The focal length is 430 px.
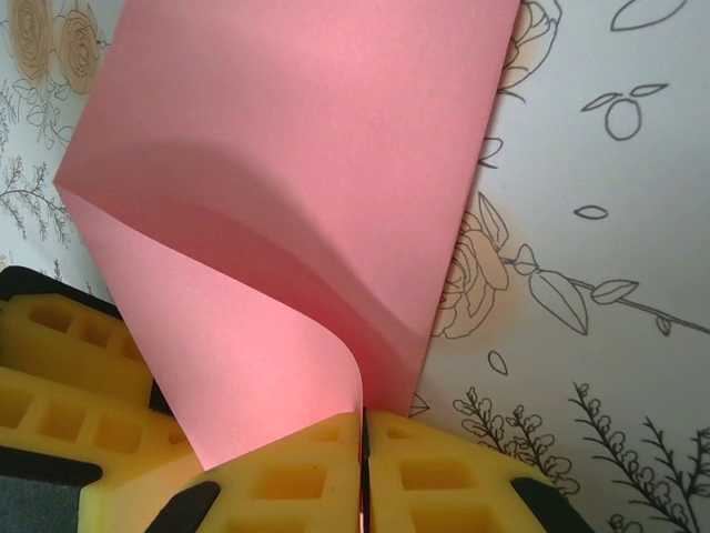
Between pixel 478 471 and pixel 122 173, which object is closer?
pixel 478 471

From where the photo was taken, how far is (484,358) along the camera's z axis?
0.079 m

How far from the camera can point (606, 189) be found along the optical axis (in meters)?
0.063

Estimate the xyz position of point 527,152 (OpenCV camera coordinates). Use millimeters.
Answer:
(27, -18, 69)

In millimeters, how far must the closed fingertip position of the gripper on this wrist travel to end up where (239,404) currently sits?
29

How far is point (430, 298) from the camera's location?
8.2cm

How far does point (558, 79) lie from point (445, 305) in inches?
1.64

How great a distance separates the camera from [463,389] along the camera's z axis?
82 millimetres

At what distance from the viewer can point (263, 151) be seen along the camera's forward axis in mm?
93

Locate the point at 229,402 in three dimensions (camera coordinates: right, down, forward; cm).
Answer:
(-3.0, 3.1, 9.9)

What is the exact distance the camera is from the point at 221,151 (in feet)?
0.320

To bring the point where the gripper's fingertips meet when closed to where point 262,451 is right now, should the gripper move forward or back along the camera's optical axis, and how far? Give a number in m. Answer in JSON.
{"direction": "back", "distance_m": 0.022}

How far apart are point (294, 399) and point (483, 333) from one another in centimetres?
4.4

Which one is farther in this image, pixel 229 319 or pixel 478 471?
pixel 229 319

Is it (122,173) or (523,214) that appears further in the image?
(122,173)

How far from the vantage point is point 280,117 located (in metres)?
0.089

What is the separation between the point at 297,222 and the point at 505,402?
53 millimetres

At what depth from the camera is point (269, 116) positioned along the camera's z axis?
0.091 m

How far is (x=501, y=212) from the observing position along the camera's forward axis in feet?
0.239

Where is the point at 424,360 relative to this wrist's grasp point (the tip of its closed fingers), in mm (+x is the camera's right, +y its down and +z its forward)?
(12, -17, -7)

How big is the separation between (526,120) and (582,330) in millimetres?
34

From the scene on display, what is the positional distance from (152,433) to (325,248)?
0.062m

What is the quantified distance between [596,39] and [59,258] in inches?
8.03

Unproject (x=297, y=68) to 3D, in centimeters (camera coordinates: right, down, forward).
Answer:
(-1.2, -3.9, 8.5)

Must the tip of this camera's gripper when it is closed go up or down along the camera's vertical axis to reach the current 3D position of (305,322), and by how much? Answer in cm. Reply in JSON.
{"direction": "up", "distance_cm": 2.4}
